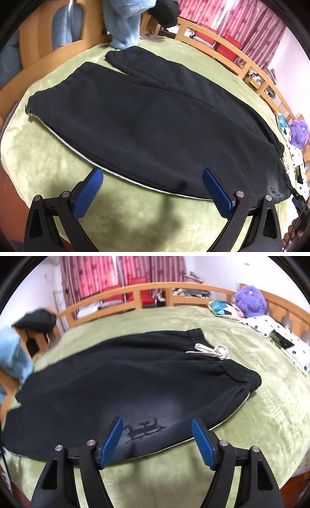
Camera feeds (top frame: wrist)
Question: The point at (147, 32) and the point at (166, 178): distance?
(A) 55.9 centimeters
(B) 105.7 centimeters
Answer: (B)

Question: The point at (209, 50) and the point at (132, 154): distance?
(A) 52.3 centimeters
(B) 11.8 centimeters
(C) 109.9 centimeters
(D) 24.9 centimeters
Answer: (C)

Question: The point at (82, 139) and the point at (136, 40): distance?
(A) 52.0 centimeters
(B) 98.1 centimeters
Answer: (A)

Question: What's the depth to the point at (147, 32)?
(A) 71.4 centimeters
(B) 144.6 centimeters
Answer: (A)

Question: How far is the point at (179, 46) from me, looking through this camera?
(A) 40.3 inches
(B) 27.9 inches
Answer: (B)

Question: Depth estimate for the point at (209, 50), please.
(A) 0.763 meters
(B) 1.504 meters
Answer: (A)

